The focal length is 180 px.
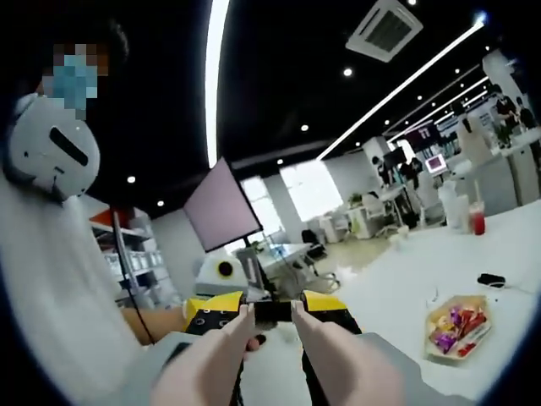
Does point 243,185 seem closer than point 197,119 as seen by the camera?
No

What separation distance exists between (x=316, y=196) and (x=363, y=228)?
7.153 ft

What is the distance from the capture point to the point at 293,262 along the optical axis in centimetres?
259.4

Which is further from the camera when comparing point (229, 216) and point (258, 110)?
point (258, 110)

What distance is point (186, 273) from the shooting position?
3.92 meters

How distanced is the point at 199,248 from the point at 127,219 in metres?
1.94

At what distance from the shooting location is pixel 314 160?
5797 mm

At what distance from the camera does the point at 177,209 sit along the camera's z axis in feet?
14.12

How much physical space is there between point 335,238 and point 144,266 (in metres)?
4.38

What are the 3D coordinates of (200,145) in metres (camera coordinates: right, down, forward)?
(-1.345, -1.180, 2.961)

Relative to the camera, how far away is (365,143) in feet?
18.37

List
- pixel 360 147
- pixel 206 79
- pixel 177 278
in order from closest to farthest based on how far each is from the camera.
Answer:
pixel 206 79, pixel 177 278, pixel 360 147

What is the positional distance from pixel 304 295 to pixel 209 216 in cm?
90.8

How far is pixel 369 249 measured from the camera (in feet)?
9.88

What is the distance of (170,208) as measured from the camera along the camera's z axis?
434.6 cm

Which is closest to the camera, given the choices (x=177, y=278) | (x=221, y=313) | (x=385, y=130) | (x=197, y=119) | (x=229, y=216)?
(x=221, y=313)

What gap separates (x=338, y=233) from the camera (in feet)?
14.99

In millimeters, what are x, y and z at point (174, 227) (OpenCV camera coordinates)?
(-2594, 471, 4165)

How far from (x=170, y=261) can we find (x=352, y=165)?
21.545 feet

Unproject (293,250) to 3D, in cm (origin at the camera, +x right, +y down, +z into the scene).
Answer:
(26.5, 54.3, 233.1)

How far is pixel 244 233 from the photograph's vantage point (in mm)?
785

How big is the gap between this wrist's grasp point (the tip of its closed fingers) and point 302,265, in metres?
2.29

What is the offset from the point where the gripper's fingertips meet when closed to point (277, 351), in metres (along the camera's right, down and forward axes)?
(0.002, 0.431, 0.347)

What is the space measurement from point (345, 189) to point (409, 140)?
376.7 centimetres

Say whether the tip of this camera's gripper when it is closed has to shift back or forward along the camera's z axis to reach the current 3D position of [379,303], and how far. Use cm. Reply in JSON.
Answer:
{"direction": "forward", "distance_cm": 36.8}

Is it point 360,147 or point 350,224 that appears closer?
point 350,224

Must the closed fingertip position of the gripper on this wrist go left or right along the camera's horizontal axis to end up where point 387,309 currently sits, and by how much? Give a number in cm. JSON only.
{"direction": "right", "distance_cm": 36.4}
